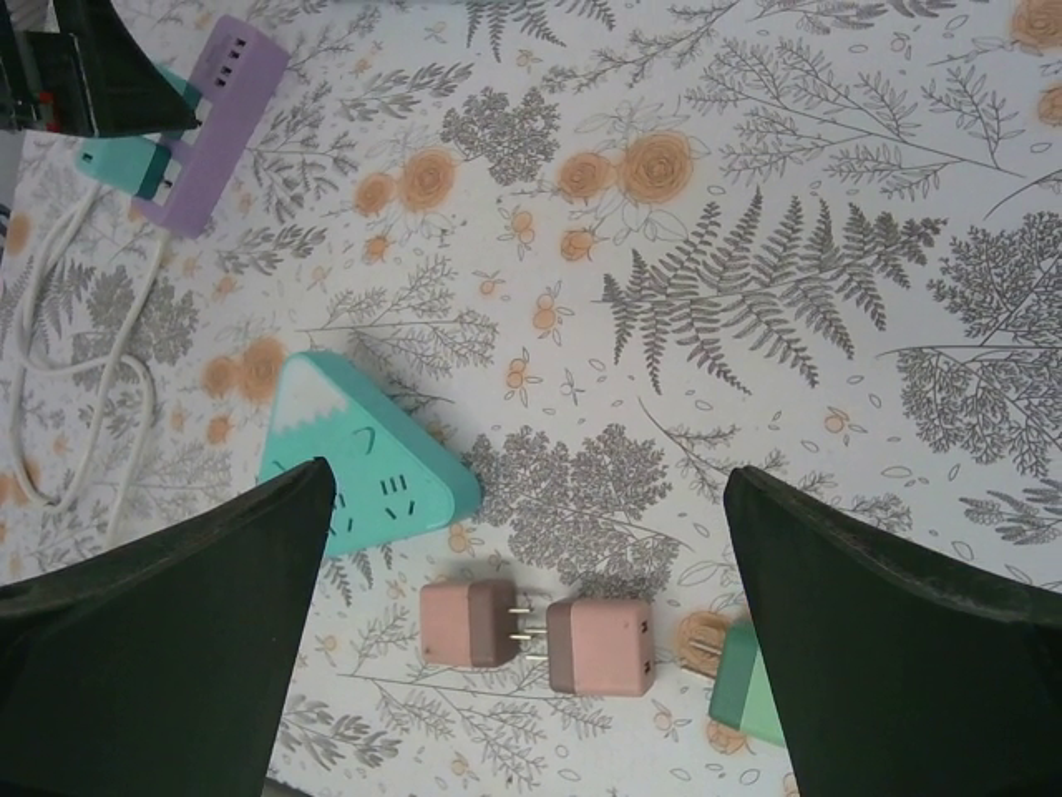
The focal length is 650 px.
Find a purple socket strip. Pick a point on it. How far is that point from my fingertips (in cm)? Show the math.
Where the fingertips would meet: pixel (526, 480), depth: about 14.9 cm
Purple socket strip: pixel (238, 73), depth: about 45.9 cm
Ahead = object depth - fingertip depth = 45.9 - 14.9 = 31.0 cm
Right of the fingertips: about -20.8 cm
Down from the fingertips: about -24.8 cm
Distance = sqrt(ahead^2 + right^2 + down^2) = sqrt(31.0^2 + (-20.8)^2 + (-24.8)^2) = 44.8 cm
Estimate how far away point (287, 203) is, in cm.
46.1
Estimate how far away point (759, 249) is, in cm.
31.6
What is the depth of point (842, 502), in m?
0.286
